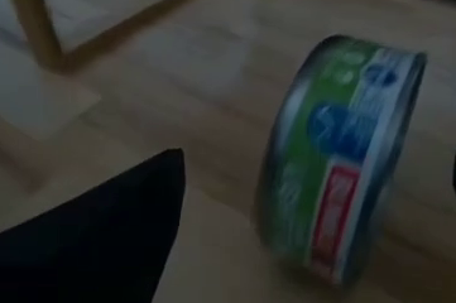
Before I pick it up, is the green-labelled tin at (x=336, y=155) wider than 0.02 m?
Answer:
yes
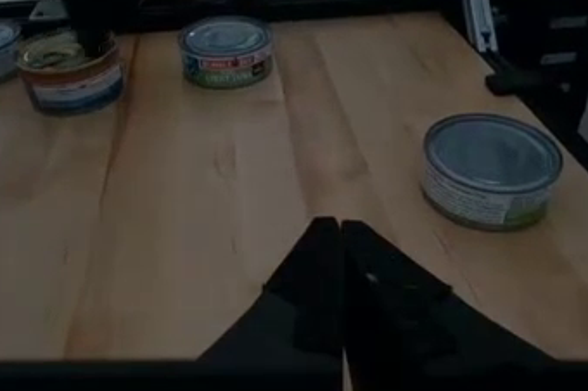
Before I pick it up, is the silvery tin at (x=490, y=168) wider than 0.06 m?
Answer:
yes
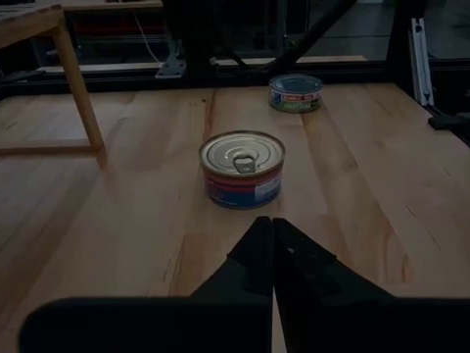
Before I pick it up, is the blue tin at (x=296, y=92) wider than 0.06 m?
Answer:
yes
